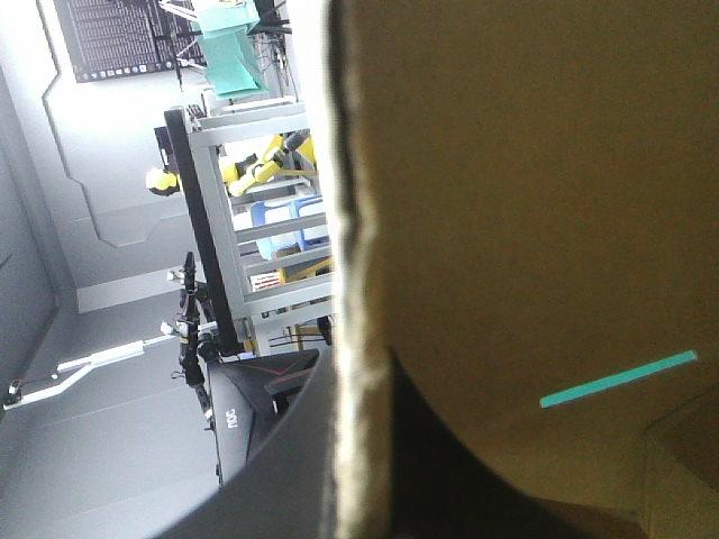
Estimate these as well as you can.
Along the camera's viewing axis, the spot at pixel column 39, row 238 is 4.23 m out.
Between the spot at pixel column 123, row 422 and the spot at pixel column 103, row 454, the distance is 0.23 m.
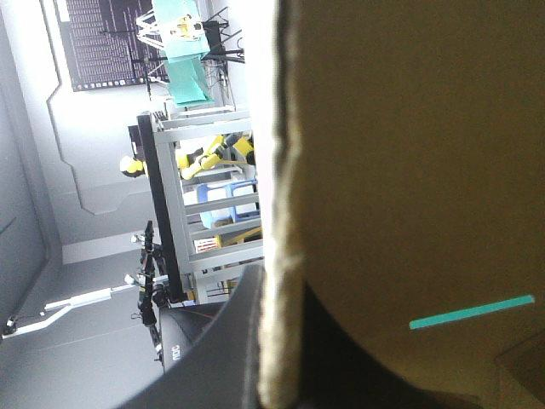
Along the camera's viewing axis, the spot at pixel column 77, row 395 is 2.99 m out.
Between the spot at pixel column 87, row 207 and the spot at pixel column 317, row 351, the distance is 4.75 m.
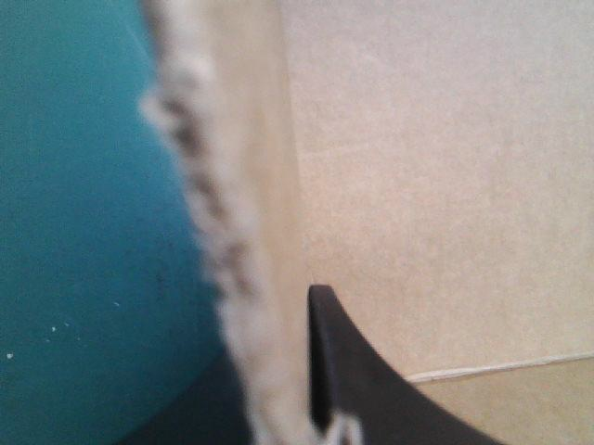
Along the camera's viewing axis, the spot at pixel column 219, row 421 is 0.06 m out.
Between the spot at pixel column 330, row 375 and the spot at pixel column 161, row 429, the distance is 0.03 m.
